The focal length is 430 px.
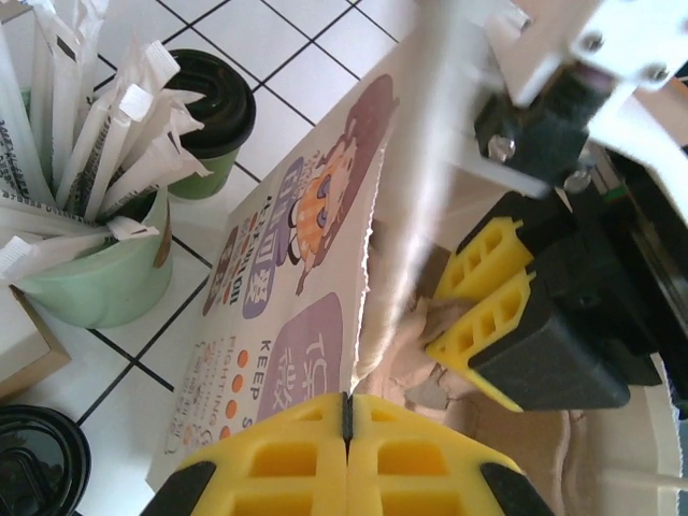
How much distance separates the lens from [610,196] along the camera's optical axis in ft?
0.41

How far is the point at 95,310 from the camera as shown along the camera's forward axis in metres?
0.29

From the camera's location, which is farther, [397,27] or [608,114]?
[397,27]

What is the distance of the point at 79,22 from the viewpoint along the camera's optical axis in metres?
0.19

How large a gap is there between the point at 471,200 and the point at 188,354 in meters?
0.26

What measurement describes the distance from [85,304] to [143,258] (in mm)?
56

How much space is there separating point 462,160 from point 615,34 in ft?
0.12

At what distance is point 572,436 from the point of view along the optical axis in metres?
0.18

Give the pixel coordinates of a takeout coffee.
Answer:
[210, 102]

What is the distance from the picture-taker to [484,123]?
0.09 meters

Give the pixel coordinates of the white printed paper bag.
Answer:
(301, 269)

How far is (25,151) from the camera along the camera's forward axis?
221 millimetres

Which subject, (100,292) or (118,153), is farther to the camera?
(100,292)

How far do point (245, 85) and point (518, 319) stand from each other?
275 mm

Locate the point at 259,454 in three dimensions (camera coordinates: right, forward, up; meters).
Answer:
(-0.014, 0.070, -0.032)

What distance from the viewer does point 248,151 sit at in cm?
43.5

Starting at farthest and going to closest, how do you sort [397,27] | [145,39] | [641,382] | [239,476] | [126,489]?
1. [397,27]
2. [145,39]
3. [126,489]
4. [641,382]
5. [239,476]

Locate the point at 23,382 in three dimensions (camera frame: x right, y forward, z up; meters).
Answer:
(-0.215, 0.284, -0.082)

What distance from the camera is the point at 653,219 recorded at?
0.365 ft
